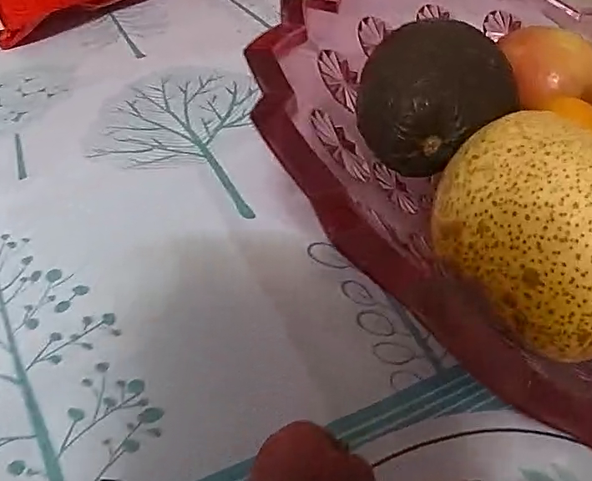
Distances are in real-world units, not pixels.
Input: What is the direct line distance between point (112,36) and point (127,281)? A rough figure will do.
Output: 21 cm
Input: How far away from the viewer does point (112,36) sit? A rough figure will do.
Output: 31 cm
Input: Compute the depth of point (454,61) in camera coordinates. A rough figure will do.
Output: 15 cm
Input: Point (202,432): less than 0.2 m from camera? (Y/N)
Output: Y
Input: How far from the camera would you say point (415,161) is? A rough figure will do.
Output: 15 cm
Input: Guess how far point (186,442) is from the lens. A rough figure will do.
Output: 14 cm
